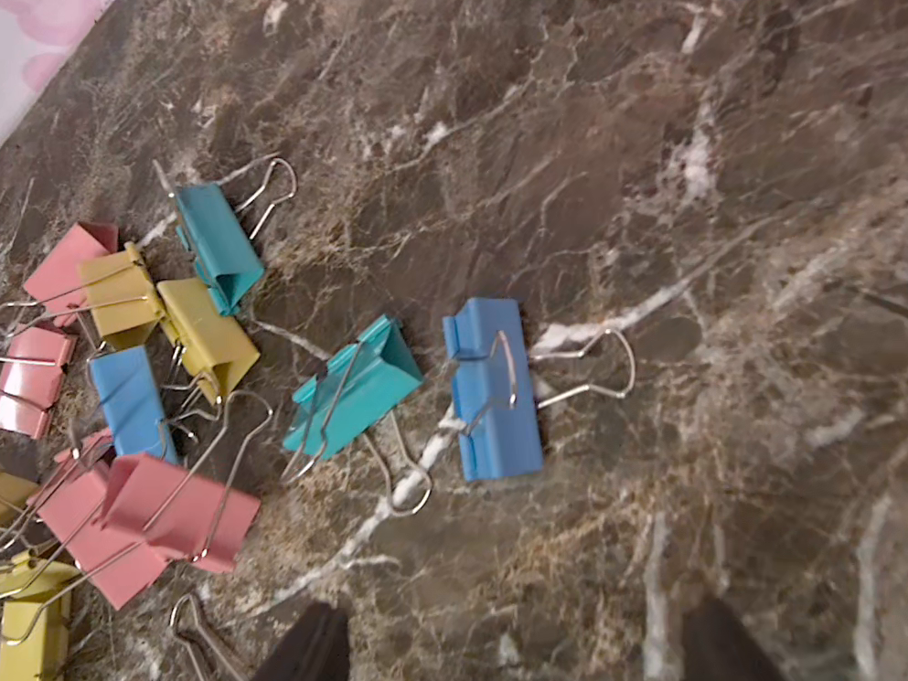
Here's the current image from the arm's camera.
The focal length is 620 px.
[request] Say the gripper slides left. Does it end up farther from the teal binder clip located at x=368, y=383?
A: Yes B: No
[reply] B
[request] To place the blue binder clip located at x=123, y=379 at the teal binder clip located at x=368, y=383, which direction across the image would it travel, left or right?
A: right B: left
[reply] A
